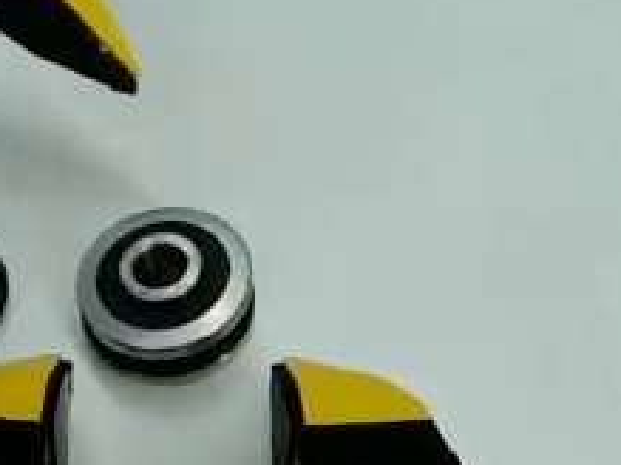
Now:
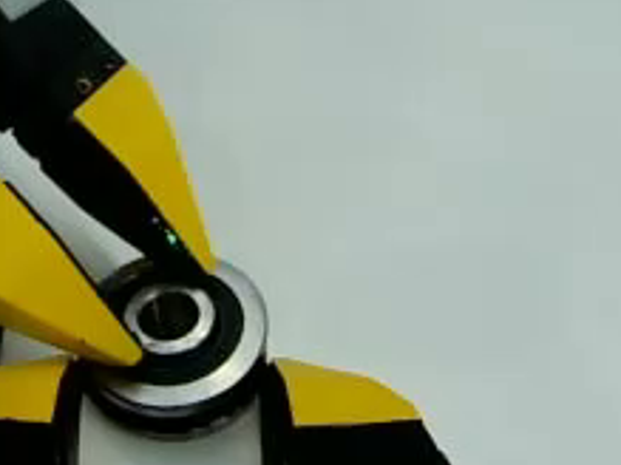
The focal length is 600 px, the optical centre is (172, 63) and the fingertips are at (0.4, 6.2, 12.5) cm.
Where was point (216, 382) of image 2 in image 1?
[205, 324]
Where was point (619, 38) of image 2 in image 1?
[614, 4]
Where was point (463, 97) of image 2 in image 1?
[454, 65]
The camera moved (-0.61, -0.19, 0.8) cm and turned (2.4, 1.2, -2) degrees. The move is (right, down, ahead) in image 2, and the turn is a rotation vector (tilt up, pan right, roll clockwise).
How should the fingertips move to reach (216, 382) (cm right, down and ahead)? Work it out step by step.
Same point in image 1: (205, 324)
Lens distortion: significant, but it mostly cancels in the depth
Without the rotation = (205, 324) rotated by (-2.4, -1.2, 2) degrees = (183, 355)
Parallax in x = 183 - 216 = -33 px
Pixels from centre = 183 - 172 = 11 px
Depth = (focal length * move right - pixels from centre * move ahead) / parallax = (600 * (-0.61) - 11 * 0.8) / (-33) = (-366 - 8.8) / (-33) = -374.8 / (-33) = 11.4 cm
Right of the camera: about 0.9 cm
Down from the camera: about 6.7 cm
Offset = (right, down, depth) - fingertips = (0.9, 6.7, 11.4) - (0.4, 6.2, 12.5) = (0.5, 0.5, -1.1) cm
Between the fingers? yes
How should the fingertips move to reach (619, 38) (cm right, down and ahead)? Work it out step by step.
Same point in image 1: (614, 4)
Lens distortion: too large to triangulate
Depth by eye: about 22.5 cm
Right of the camera: about 21.0 cm
Down from the camera: about -1.2 cm
Offset = (right, down, depth) - fingertips = (21.0, -1.2, 22.5) - (0.4, 6.2, 12.5) = (20.6, -7.4, 10.0) cm
Between the fingers? no
